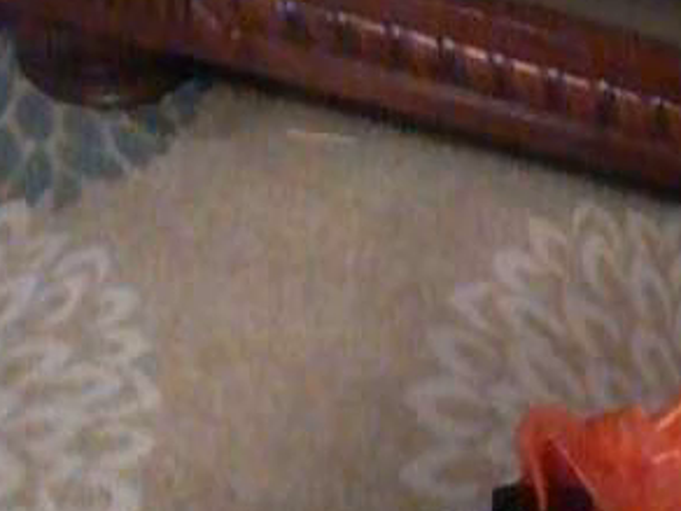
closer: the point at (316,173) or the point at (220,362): the point at (220,362)
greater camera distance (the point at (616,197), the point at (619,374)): the point at (616,197)
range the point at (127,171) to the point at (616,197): 17 inches
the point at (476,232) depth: 26 inches
